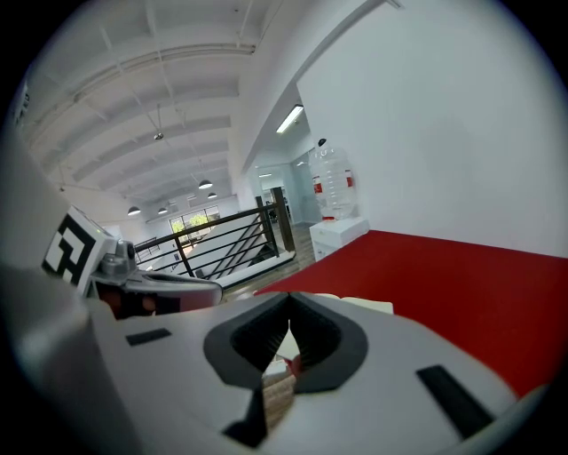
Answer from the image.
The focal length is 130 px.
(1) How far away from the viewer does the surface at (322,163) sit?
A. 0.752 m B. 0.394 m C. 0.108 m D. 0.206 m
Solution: A. 0.752 m
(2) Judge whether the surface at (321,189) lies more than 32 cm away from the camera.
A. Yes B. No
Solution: A. Yes
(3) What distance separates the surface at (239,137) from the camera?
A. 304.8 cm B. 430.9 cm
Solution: A. 304.8 cm
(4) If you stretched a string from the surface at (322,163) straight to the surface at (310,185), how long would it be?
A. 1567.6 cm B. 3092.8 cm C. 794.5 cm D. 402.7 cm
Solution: D. 402.7 cm
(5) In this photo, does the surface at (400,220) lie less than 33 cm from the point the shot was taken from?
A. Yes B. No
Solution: B. No
